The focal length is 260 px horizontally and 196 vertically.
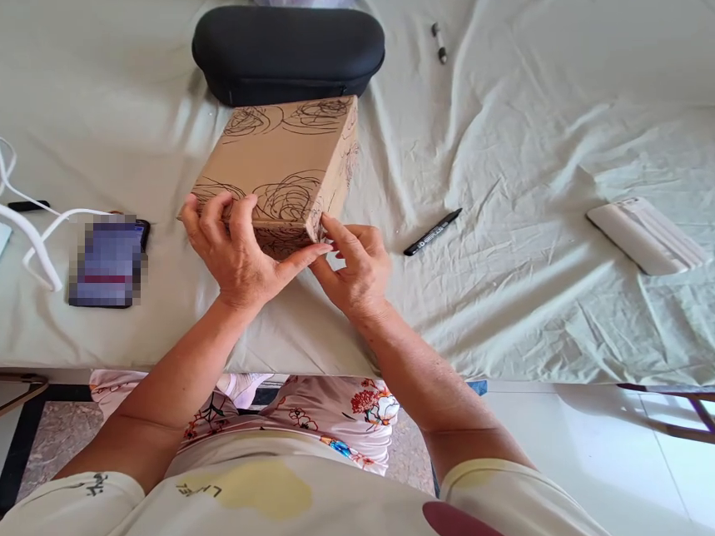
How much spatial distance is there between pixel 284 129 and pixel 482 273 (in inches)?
13.96

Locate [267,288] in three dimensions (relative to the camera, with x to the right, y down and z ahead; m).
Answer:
(-0.089, 0.027, 0.252)

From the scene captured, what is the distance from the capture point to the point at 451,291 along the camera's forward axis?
1.360ft

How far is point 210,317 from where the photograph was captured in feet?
0.828

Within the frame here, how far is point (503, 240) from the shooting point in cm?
47.4

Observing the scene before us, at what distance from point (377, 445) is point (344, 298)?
31.4cm

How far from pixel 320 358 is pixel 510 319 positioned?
26.2cm

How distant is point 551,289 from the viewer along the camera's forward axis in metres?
0.462

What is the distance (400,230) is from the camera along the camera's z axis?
429mm

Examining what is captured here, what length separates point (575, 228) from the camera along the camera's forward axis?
1.712 ft

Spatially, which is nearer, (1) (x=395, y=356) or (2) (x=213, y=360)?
(2) (x=213, y=360)

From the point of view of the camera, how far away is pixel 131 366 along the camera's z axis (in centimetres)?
24.6

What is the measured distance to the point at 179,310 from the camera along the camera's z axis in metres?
0.285

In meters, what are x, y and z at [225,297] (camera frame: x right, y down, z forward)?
(-0.138, 0.042, 0.254)

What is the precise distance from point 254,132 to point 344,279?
9.21 inches

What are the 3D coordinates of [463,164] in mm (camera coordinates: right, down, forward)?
(156, -219, 514)

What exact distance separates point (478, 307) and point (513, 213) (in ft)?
0.677

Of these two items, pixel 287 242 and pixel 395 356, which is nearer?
pixel 287 242

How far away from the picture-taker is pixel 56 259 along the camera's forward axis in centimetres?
24.0

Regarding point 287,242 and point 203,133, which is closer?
point 287,242

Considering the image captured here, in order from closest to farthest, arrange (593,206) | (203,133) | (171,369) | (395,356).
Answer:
(171,369) → (395,356) → (203,133) → (593,206)

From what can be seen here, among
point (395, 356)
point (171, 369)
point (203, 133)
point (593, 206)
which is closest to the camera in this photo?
point (171, 369)

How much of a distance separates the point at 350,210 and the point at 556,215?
0.310 m
